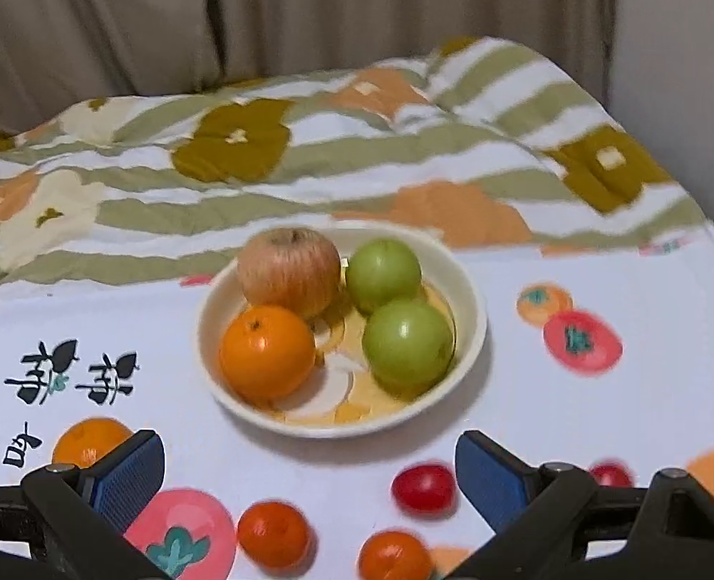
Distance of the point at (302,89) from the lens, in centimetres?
It's roughly 119.7 centimetres from the lens.
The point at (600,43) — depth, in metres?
Looks like 1.214 metres.
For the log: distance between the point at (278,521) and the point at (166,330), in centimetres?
Approximately 20.9 centimetres.
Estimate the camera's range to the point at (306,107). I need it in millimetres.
Looks like 961 millimetres.
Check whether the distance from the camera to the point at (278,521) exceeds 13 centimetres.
yep
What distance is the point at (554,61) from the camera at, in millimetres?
The depth is 1323 millimetres.
